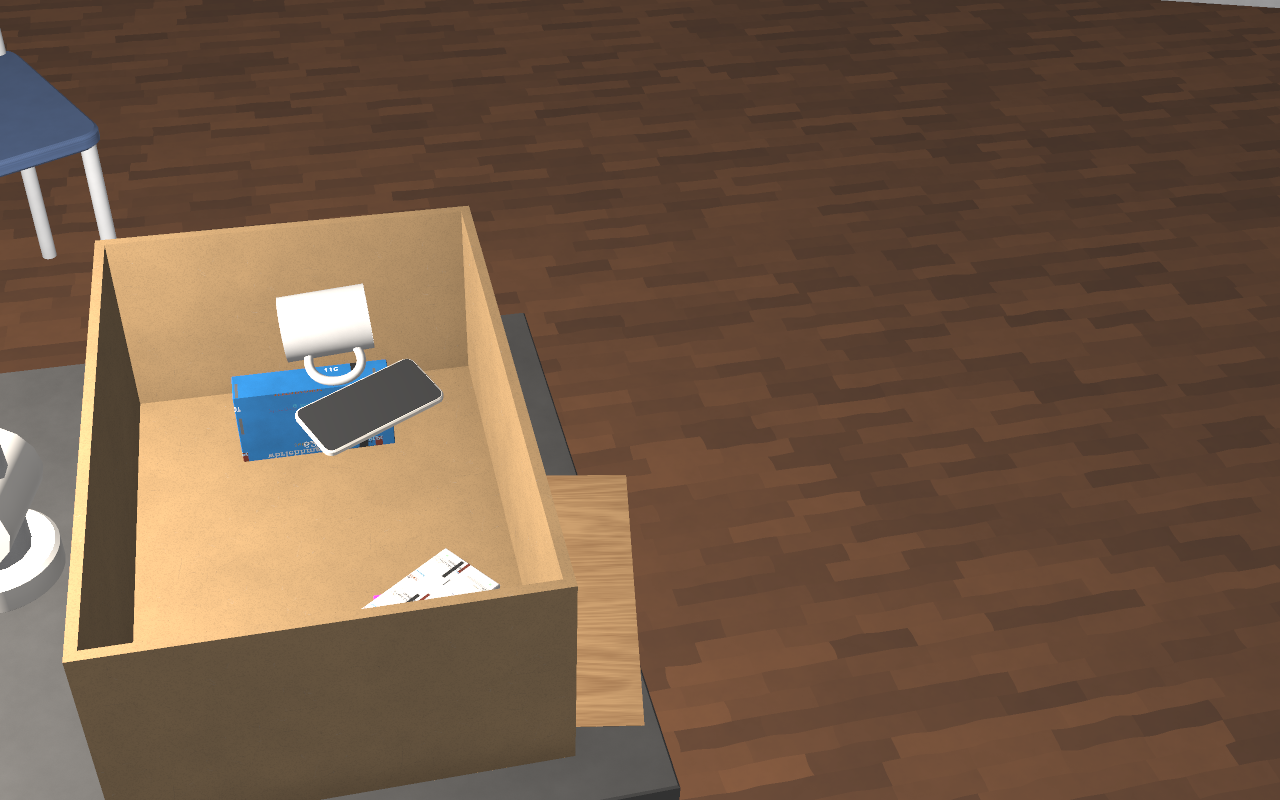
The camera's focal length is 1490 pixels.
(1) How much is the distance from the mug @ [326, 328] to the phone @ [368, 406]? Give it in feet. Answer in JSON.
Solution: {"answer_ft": 0.3}
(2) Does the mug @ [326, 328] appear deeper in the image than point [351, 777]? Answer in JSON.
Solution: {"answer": true}
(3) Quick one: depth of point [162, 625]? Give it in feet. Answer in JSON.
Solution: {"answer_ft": 4.8}
